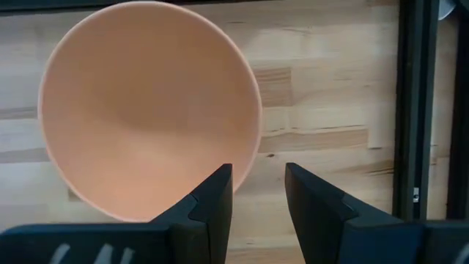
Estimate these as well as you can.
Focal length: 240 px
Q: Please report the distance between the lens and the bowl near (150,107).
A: 22.8 centimetres
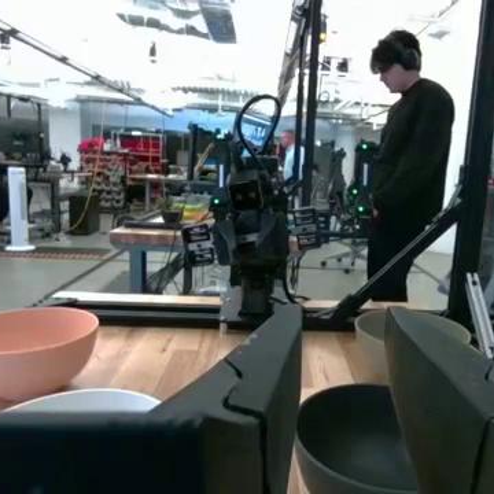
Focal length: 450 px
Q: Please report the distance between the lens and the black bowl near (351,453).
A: 41.7 centimetres
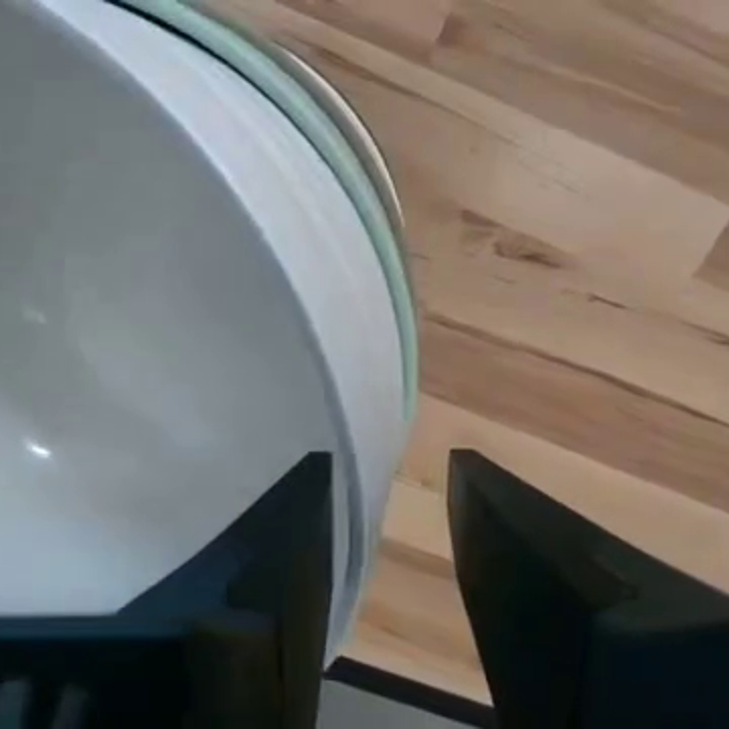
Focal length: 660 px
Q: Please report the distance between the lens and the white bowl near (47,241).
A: 17.8 centimetres
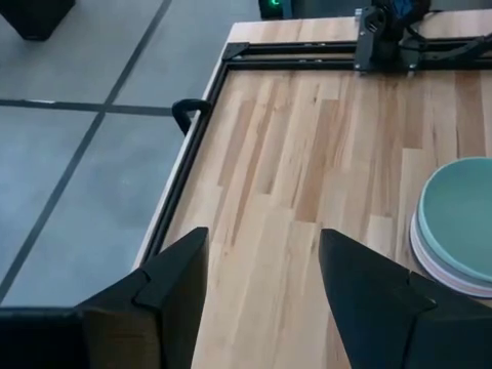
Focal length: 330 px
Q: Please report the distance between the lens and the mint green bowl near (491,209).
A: 42.1 centimetres
